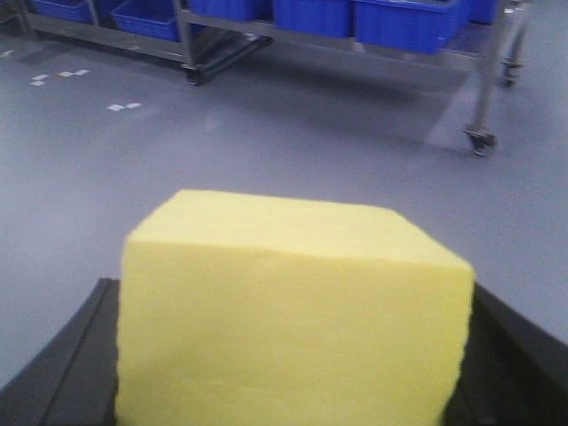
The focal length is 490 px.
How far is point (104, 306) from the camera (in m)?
0.102
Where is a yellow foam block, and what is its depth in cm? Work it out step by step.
Position in the image: (292, 312)
Edges: (119, 310), (470, 310)
Size in the image = 470 - 119 = 351 px
Actual size: about 6.0 cm
Depth = focal length * actual size / size in the image = 490 * 6.0 / 351 = 8.4 cm
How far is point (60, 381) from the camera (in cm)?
8.0
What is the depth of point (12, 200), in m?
1.794
